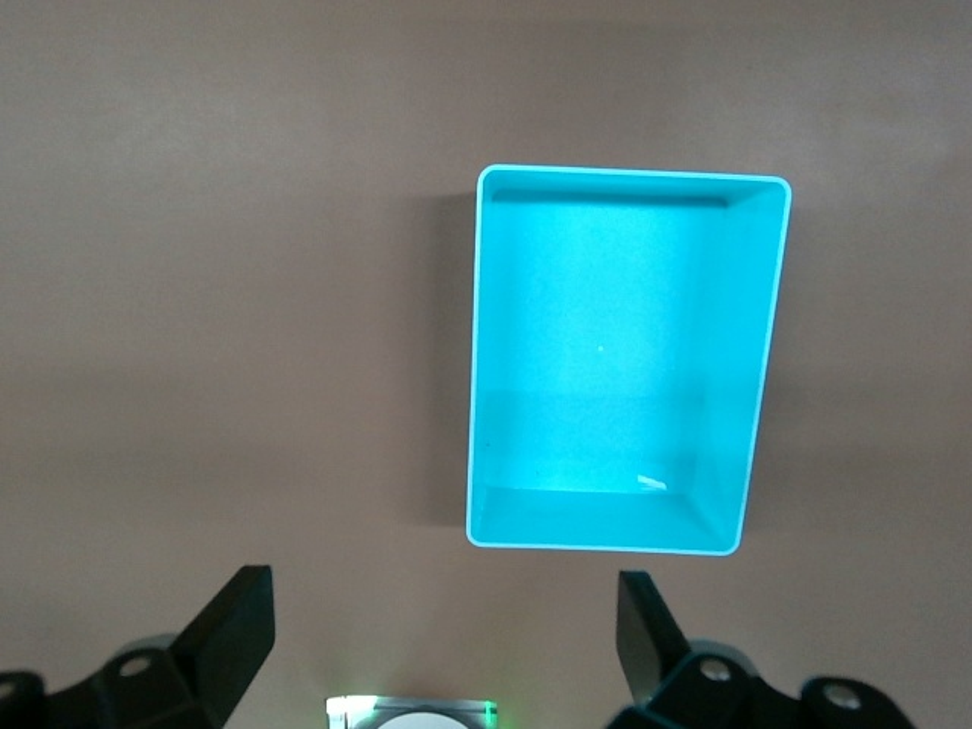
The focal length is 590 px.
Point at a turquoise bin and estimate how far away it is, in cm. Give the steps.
Position in the image: (629, 281)
Endpoints: (473, 354), (766, 366)
Apparent size = √((766 - 473)² + (366 - 354)²) = 293 px
True size ≈ 26.7 cm
Depth = focal length × true size / apparent size = 590 × 26.7 / 293 = 53.8 cm
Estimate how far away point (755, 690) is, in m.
0.101
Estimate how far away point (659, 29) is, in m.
0.526
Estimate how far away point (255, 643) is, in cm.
13.9
